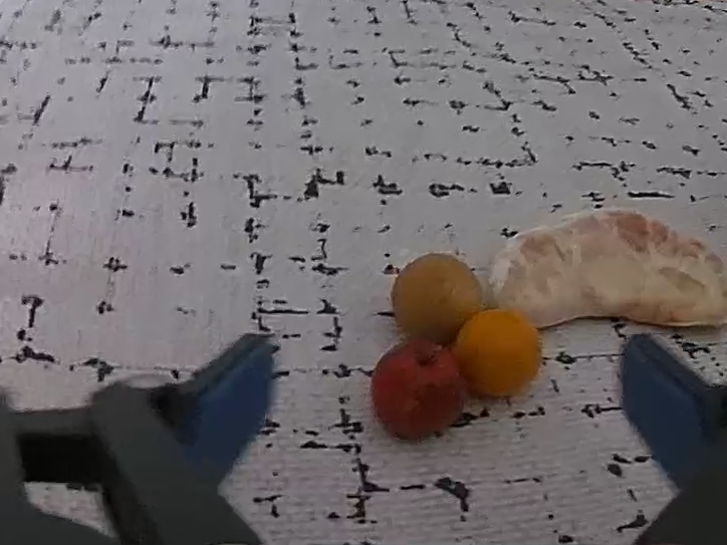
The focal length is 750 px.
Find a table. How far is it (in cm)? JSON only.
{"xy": [258, 102], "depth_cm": 30.0}
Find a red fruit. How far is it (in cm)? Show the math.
Pixel: (416, 388)
Endpoints: (377, 420), (457, 358)
Size in pixels = sqrt((457 - 377)^2 + (420 - 358)^2) = 101 px
Real size: about 2.5 cm
Distance = focal length * real size / size in pixels = 750 * 2.5 / 101 = 18.6 cm
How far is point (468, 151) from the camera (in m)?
0.298
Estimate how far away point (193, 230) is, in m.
0.227
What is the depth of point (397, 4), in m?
0.431
